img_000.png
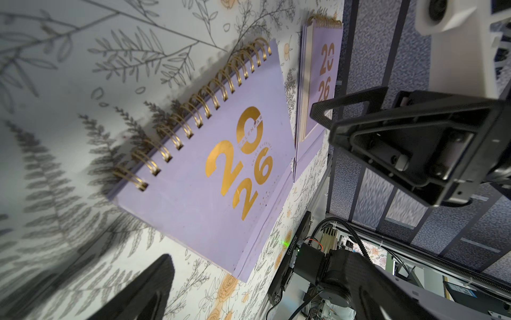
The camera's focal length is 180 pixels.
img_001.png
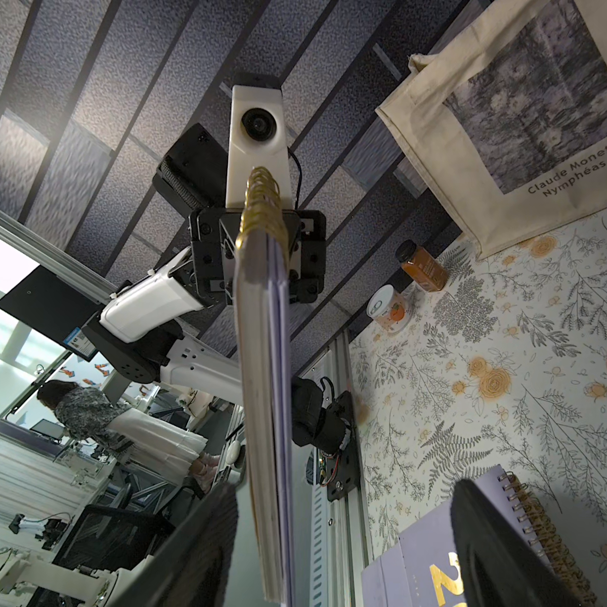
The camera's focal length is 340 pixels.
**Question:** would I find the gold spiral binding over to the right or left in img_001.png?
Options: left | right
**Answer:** right

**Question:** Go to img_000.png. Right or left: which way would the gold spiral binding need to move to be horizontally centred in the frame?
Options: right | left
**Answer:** right

